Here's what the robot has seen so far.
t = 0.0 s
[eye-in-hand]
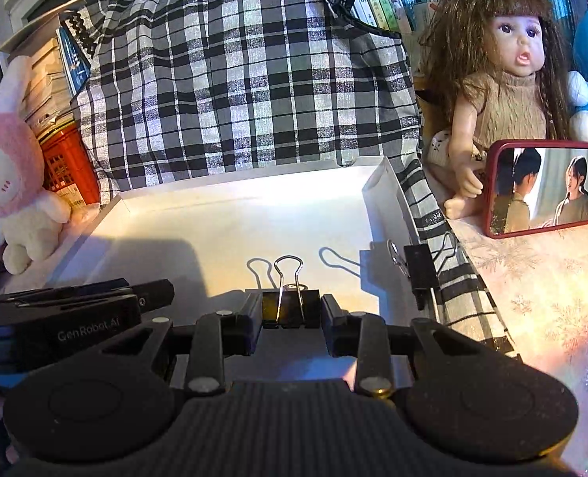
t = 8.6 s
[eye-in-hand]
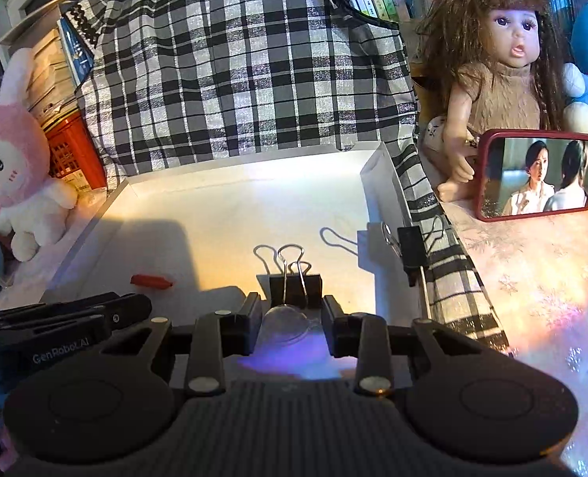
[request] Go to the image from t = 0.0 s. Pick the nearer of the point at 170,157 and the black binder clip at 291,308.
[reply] the black binder clip at 291,308
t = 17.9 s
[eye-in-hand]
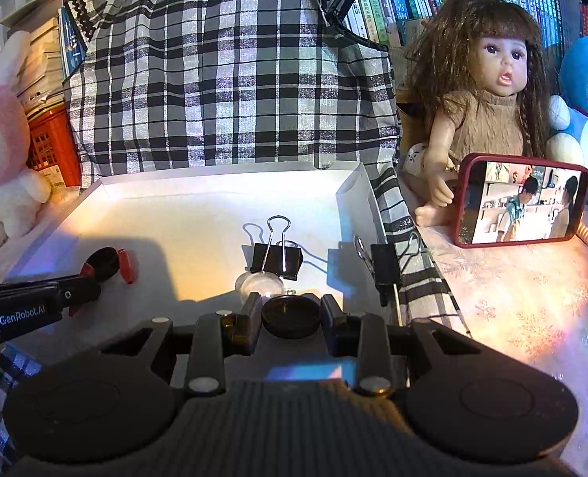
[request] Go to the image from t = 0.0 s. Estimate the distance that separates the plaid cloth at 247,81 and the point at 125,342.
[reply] 271mm
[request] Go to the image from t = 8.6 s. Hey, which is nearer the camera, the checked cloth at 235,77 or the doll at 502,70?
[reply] the doll
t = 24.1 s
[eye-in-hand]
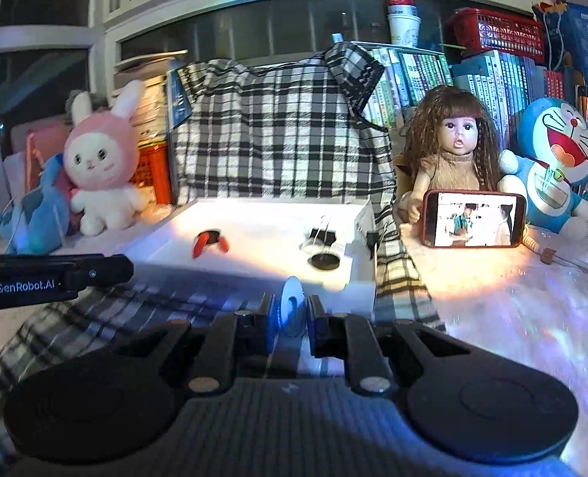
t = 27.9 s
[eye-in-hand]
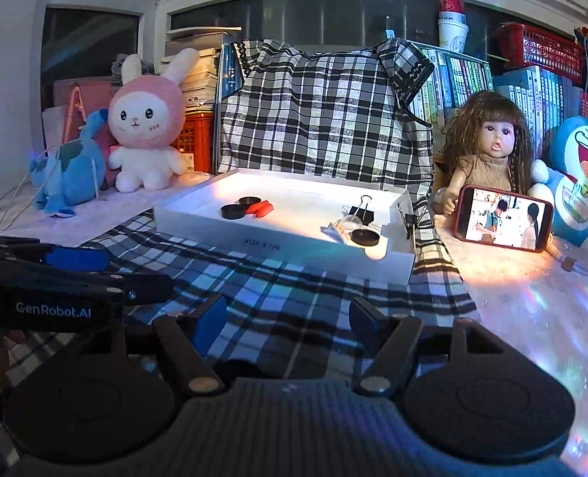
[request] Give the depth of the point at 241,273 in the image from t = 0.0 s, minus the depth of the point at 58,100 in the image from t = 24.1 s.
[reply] -364mm
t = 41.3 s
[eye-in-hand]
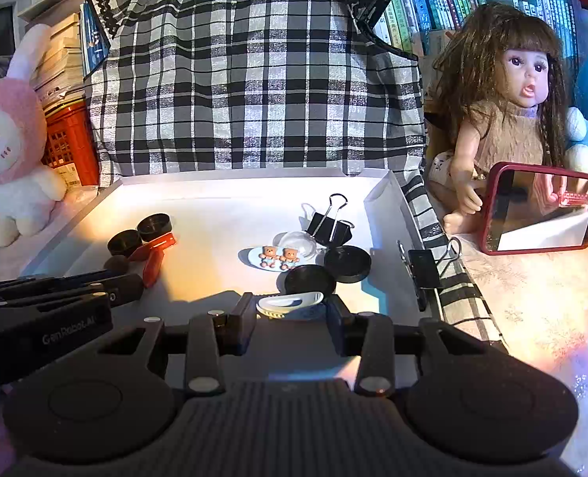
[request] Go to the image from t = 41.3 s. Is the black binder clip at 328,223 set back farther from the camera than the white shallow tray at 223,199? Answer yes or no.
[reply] no
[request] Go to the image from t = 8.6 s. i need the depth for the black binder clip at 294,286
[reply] 184mm
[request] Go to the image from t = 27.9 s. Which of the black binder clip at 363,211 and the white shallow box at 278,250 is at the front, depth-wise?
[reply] the white shallow box
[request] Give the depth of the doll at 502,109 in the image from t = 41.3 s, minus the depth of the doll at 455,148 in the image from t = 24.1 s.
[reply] -163mm
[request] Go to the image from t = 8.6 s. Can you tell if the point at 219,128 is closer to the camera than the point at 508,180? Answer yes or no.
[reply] no
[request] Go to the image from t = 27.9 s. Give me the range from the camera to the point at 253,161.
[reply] 526mm
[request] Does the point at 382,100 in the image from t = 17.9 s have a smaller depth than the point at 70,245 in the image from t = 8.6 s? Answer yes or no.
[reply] yes
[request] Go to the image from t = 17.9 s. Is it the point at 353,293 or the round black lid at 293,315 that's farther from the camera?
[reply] the point at 353,293
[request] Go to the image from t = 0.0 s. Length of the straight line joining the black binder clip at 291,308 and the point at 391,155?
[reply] 191mm
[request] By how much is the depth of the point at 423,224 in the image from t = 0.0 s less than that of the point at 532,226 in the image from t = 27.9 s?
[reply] 108mm
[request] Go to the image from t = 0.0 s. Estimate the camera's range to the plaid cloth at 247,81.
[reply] 266mm
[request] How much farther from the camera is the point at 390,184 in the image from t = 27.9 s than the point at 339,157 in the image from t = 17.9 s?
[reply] 189mm
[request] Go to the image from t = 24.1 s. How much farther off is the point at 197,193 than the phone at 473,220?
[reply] 166mm
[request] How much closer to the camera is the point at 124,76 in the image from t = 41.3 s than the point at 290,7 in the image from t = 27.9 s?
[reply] 418mm
